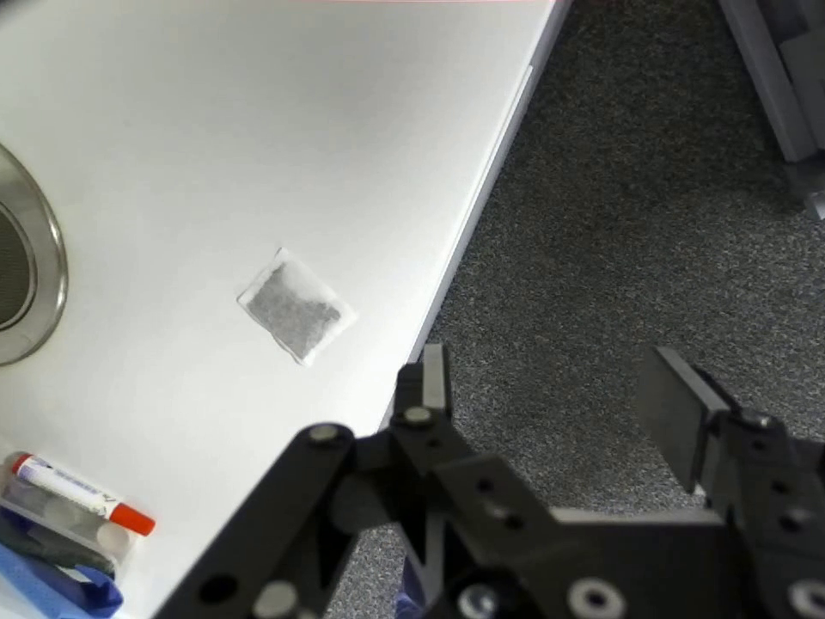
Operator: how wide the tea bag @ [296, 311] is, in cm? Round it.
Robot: 8
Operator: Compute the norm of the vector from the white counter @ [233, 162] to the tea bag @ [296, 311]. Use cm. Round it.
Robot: 12
